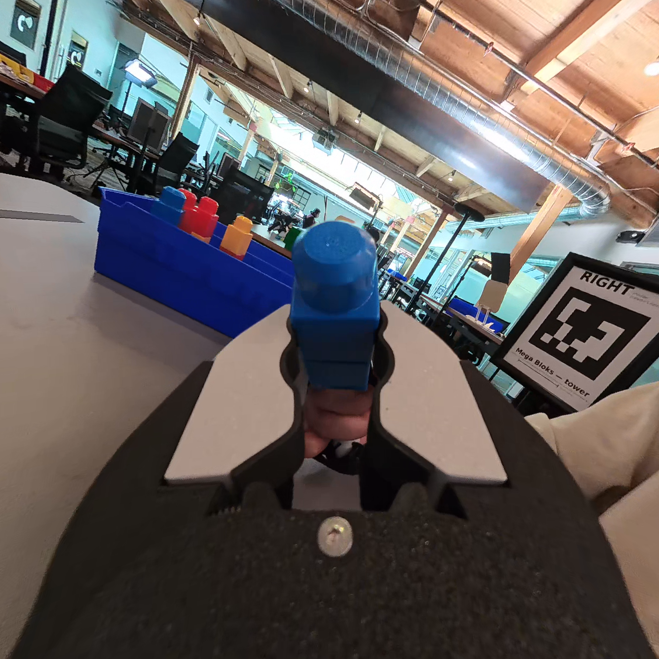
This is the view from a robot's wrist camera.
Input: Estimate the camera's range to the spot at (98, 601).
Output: 1.7 inches.
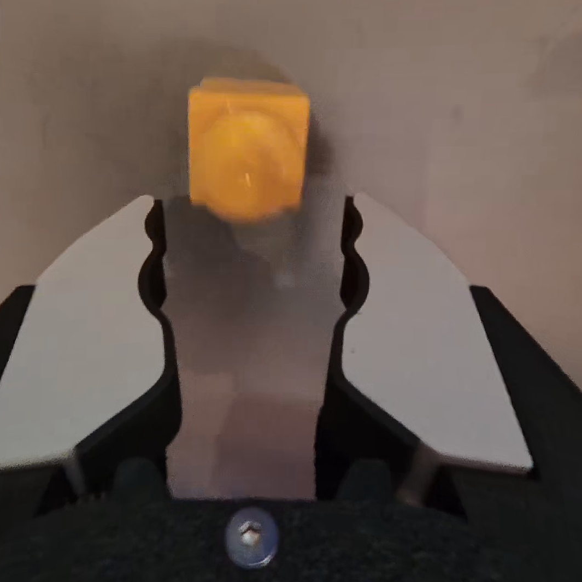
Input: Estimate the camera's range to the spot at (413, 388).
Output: 2.9 inches.
